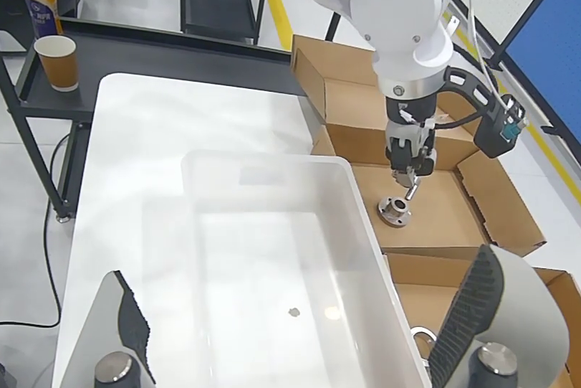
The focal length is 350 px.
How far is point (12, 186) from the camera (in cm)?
101.6
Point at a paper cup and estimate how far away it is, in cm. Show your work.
Pixel: (54, 50)
Opposite edges: (50, 36), (74, 89)
Span in the image = sqrt((74 - 50)^2 + (89 - 36)^2) = 58 px
Actual span: about 11.1 cm
Distance = focal length * actual span / span in the image = 350 * 11.1 / 58 = 67.0 cm
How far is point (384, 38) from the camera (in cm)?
31.9
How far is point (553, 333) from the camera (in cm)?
7.8
